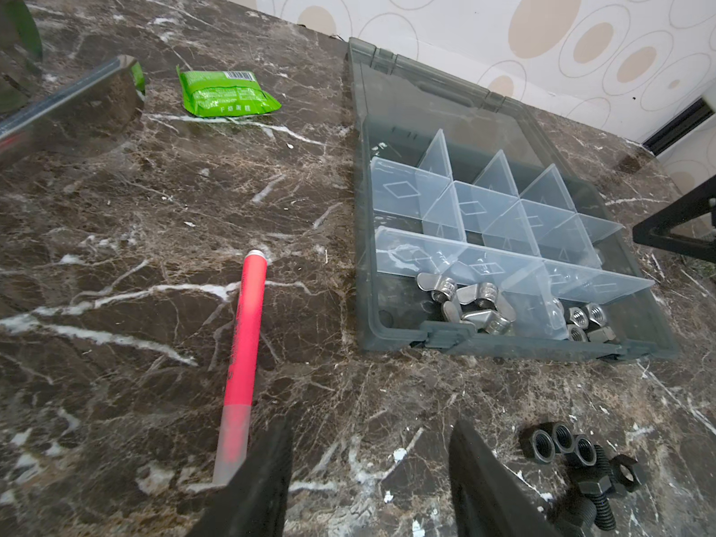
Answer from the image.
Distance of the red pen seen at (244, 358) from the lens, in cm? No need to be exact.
About 19 centimeters
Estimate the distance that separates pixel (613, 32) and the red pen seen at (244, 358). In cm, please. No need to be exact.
About 71 centimeters
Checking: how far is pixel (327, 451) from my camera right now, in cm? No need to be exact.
About 19 centimeters
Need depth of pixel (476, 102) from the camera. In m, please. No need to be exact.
About 0.46 meters
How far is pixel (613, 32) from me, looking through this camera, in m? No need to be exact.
About 0.48 meters
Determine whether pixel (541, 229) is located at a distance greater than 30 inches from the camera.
No
